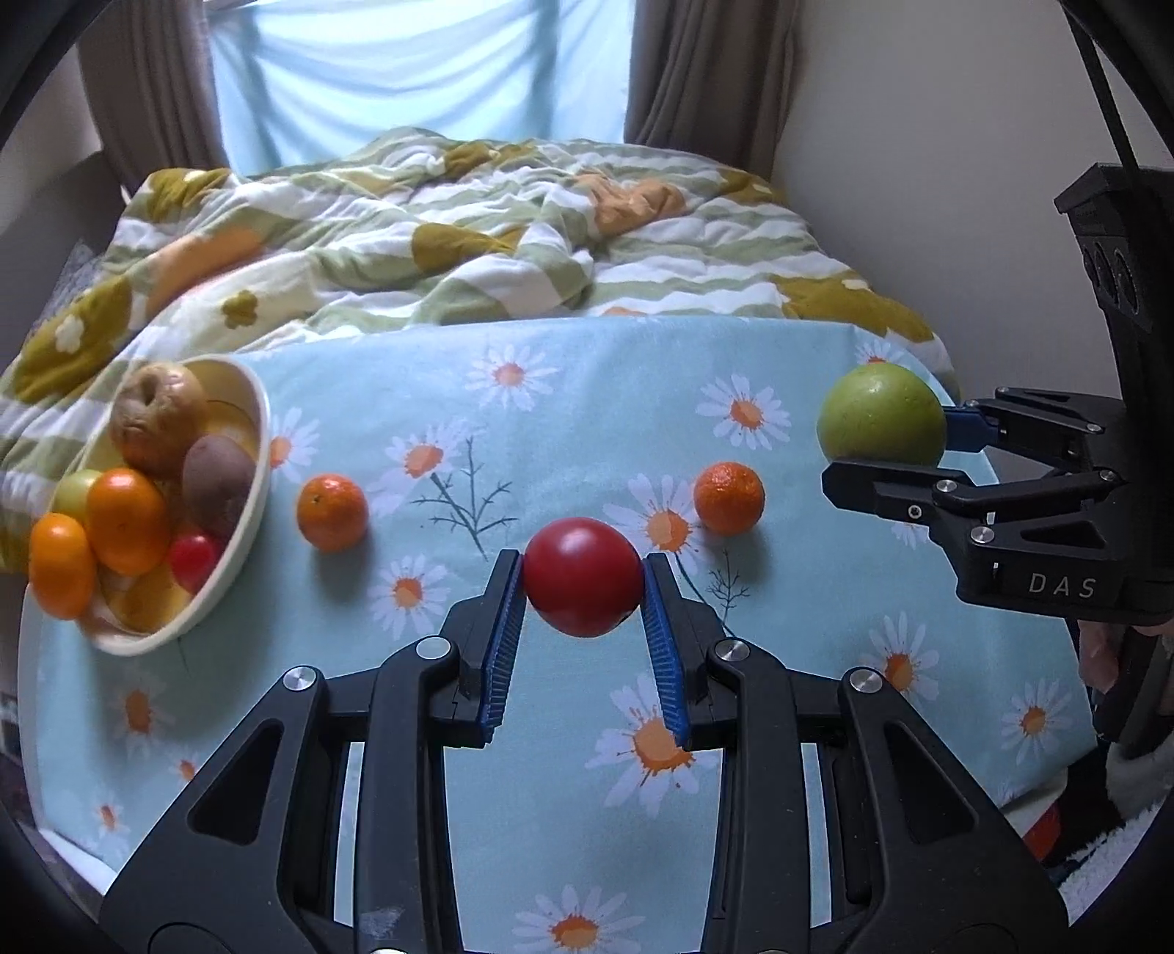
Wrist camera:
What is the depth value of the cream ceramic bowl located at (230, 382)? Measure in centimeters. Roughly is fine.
I'd estimate 22 cm.
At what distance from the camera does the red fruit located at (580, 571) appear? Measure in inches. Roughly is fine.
About 4 in from the camera.
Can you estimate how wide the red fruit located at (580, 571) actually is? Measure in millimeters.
Something like 29 mm.
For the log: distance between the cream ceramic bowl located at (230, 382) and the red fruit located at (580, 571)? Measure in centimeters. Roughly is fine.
~27 cm
